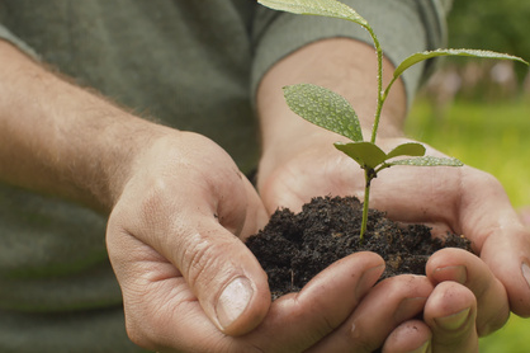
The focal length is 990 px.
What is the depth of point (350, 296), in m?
0.461
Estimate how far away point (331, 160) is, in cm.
60.0
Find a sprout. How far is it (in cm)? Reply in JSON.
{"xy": [340, 107], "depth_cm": 50.5}
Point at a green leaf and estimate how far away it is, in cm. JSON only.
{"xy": [452, 52], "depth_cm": 46.1}
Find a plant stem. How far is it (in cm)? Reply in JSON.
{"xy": [379, 84], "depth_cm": 48.7}
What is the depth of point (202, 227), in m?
0.470
